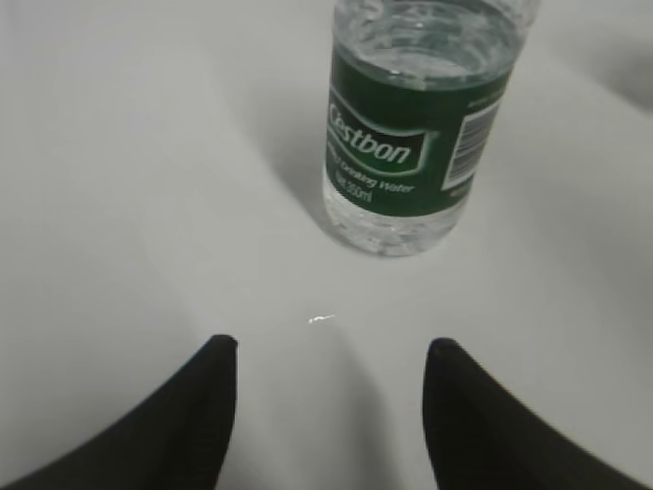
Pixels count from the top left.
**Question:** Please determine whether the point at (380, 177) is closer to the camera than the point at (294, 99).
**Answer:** yep

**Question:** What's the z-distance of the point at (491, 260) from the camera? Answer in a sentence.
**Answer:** I'd say 21 cm.

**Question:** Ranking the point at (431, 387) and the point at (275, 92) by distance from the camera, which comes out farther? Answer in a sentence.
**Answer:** That would be the point at (275, 92).

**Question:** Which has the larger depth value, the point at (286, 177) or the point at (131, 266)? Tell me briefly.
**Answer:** The point at (286, 177), by depth.

